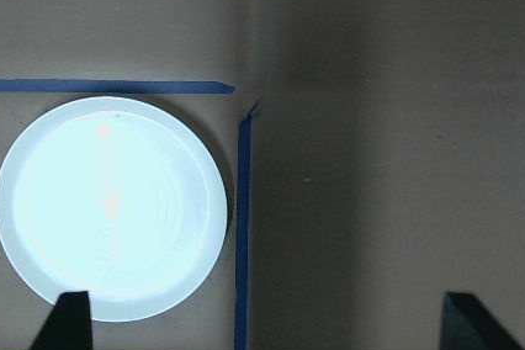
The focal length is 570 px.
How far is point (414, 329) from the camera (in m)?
0.472
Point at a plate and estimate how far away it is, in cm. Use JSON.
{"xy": [112, 206], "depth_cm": 45.9}
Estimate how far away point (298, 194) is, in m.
0.456
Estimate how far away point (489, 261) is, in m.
0.460
